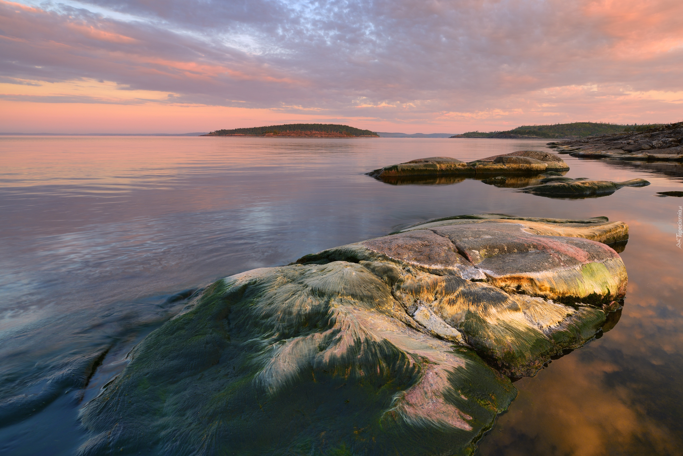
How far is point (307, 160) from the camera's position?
101 ft

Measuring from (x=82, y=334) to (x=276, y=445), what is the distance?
327 cm

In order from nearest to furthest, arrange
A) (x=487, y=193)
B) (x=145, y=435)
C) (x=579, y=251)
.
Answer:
(x=145, y=435) < (x=579, y=251) < (x=487, y=193)

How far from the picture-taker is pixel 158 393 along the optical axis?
8.77ft

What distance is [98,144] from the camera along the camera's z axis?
6278 cm

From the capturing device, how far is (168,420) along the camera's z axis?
2404 mm

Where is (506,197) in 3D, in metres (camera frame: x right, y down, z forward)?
(7.15, -1.34, 13.41)

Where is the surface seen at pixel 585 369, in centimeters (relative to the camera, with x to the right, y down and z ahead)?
(244, 142, 310)

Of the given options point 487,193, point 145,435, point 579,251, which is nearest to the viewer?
point 145,435

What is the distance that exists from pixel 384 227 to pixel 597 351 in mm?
6005

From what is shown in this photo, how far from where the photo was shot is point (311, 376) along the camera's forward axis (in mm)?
2627

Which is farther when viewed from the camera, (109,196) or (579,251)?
(109,196)

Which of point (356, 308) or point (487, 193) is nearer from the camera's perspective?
point (356, 308)

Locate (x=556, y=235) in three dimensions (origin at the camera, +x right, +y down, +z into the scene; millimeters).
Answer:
(3808, 127, 5473)

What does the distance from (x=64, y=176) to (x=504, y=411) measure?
22.4 metres

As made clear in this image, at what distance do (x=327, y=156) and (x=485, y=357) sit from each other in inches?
1342

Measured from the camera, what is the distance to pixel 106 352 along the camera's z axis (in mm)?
3574

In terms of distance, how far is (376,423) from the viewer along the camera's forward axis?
2.27m

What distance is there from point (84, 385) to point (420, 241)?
4.31m

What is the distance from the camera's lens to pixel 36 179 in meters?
15.7

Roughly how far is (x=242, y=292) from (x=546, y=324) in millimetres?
3706

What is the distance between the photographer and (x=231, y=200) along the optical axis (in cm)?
1205

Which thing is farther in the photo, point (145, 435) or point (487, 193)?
point (487, 193)
